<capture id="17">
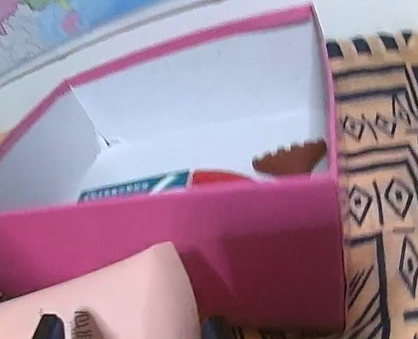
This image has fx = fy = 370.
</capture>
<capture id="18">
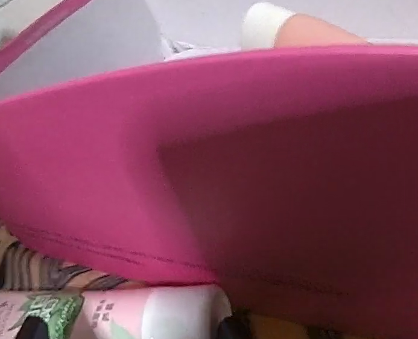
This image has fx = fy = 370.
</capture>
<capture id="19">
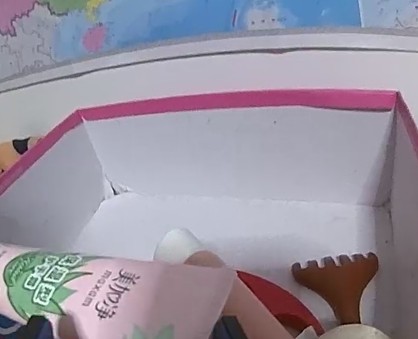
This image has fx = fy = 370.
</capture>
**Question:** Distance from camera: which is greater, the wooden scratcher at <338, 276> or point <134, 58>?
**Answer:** point <134, 58>

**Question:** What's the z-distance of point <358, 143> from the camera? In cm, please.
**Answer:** approx. 27.9 centimetres

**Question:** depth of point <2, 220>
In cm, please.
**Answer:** approx. 25.6 centimetres

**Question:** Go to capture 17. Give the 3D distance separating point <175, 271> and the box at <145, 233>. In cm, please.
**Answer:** approx. 3.9 centimetres

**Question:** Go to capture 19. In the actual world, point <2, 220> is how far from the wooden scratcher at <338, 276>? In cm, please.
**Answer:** approx. 25.4 centimetres

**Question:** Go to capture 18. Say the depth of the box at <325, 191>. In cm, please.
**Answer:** approx. 7.7 centimetres

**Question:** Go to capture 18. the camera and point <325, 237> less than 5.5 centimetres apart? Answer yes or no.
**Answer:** no

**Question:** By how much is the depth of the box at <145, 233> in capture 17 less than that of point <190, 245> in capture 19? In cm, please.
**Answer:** 2.7 centimetres

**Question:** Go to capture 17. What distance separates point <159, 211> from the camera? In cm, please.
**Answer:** approx. 15.2 centimetres

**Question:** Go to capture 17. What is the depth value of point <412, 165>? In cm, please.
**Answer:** approx. 26.5 centimetres

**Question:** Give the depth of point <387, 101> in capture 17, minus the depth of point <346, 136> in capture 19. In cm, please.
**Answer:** 5.6 centimetres

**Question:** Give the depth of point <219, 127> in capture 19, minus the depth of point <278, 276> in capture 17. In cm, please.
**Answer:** 15.5 centimetres

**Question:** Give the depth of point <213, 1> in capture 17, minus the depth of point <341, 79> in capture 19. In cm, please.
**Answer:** 6.2 centimetres

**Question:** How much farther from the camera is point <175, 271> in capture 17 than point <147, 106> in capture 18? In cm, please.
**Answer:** 5.2 centimetres

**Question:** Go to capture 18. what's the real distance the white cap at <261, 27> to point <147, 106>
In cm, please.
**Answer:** approx. 9.1 centimetres

